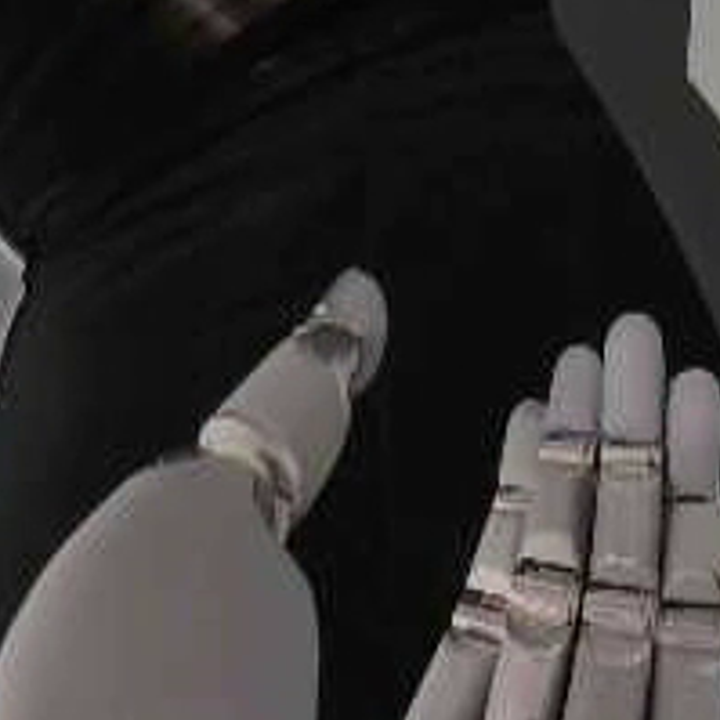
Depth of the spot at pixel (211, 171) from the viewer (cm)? 124 centimeters from the camera.
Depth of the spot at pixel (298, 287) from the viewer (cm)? 95 centimeters from the camera.
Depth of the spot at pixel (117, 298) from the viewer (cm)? 120 centimeters from the camera.
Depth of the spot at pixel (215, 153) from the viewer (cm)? 127 centimeters from the camera.
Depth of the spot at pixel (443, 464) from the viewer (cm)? 70 centimeters from the camera.
